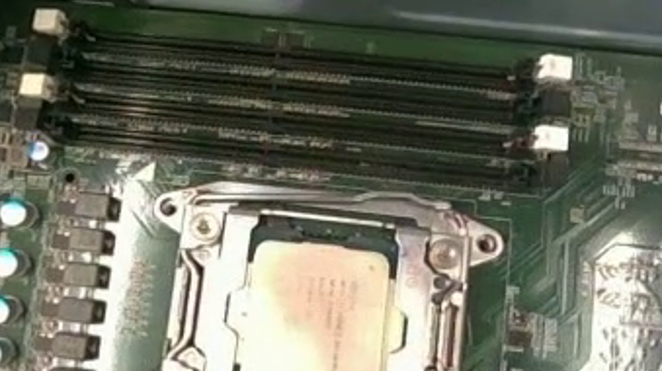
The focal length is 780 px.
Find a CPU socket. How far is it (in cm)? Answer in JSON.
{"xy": [321, 301], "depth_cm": 22.0}
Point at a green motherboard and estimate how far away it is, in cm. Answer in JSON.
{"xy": [643, 366], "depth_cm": 22.0}
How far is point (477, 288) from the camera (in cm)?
22.6
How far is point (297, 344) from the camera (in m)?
0.219
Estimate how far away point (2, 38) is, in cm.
25.0
